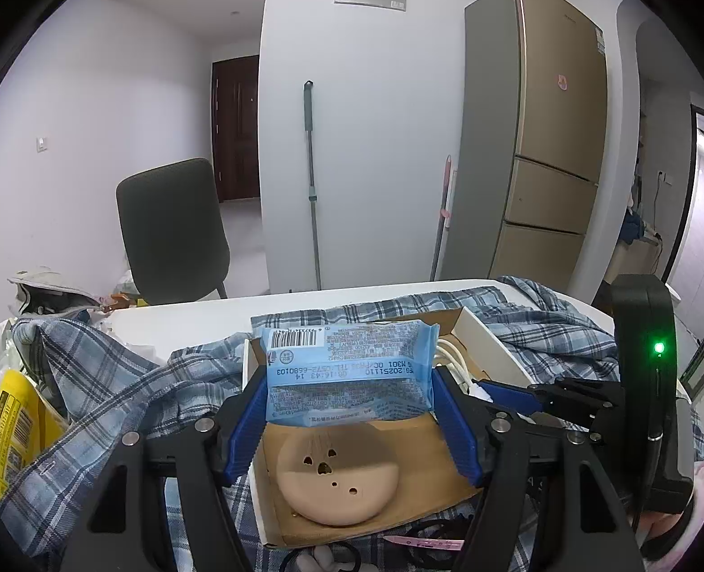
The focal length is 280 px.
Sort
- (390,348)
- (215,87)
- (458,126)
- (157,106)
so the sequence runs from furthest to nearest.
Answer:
(215,87), (157,106), (458,126), (390,348)

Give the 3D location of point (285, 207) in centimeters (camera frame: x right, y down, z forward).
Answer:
(-31.3, -37.5, 125.3)

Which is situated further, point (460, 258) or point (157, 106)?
point (157, 106)

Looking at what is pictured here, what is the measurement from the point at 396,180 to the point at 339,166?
11.10 inches

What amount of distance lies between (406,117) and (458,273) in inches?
31.54

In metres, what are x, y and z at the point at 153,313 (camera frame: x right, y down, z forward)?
(-0.293, 0.038, 0.329)

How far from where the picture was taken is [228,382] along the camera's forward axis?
8.80 inches

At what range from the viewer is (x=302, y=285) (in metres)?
1.49

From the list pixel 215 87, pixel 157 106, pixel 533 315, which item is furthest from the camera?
pixel 215 87

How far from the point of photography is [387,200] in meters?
1.29

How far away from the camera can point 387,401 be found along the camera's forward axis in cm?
10.6

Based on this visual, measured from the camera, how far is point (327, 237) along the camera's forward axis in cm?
136.1

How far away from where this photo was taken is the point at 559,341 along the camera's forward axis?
27.5cm

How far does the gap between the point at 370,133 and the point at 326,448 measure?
1.25 m

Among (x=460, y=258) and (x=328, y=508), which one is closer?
(x=328, y=508)

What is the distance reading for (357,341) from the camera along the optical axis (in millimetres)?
111

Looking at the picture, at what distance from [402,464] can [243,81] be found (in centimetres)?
412.7

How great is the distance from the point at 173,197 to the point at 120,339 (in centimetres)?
61.2

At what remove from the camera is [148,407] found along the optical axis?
15.1 centimetres

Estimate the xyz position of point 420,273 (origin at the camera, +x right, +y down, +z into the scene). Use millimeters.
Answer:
(390, -73, 1539)

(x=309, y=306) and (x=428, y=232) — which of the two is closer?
(x=309, y=306)

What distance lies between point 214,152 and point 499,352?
13.515 ft

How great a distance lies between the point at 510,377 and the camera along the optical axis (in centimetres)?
23.0
